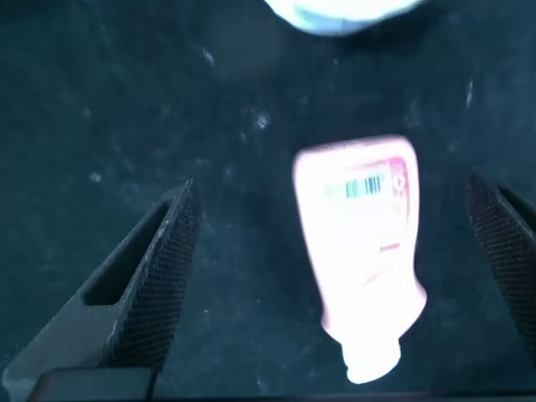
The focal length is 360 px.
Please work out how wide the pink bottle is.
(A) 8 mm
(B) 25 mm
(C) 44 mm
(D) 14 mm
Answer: C
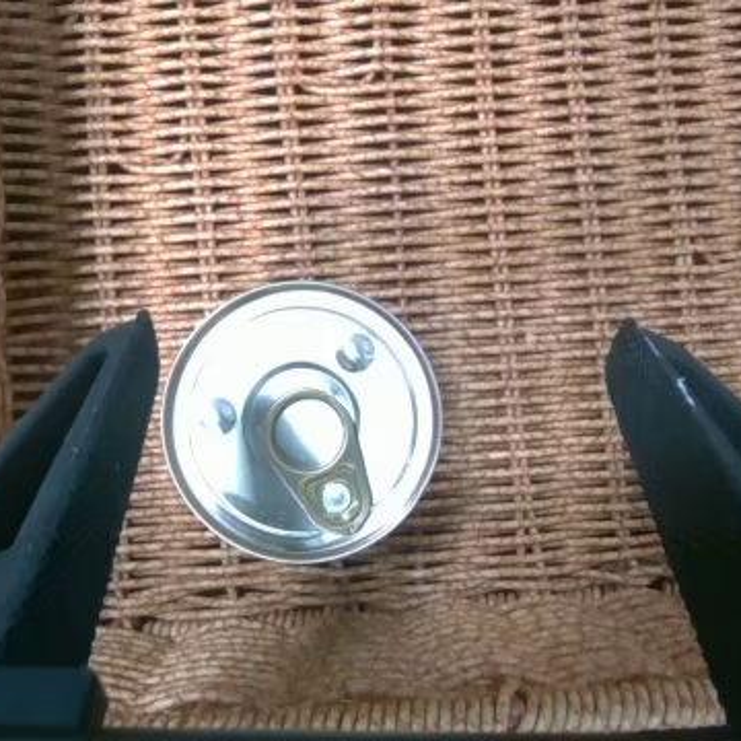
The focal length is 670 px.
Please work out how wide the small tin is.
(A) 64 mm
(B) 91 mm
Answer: A
